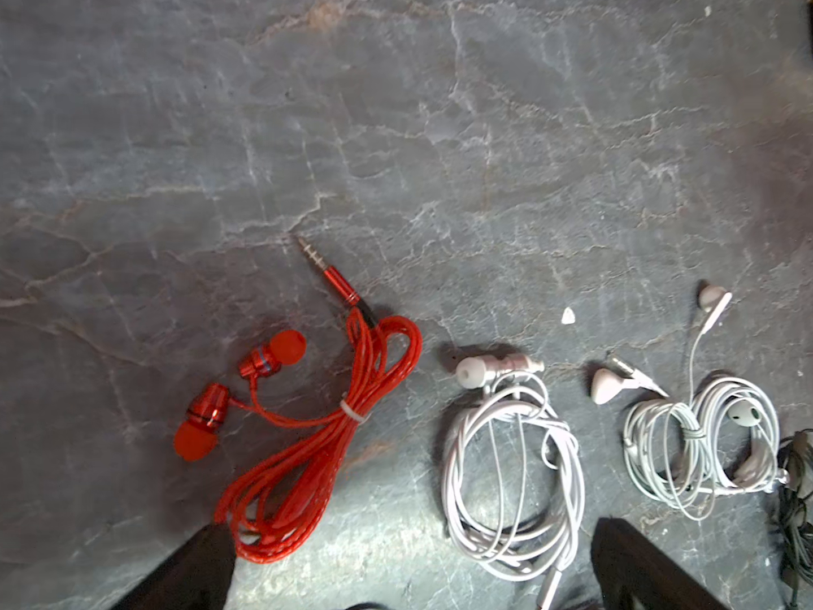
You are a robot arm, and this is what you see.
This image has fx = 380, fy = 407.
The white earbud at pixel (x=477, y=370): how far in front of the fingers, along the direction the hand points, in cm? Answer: 7.0 centimetres
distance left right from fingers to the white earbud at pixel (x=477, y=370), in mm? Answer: Right: 26 millimetres
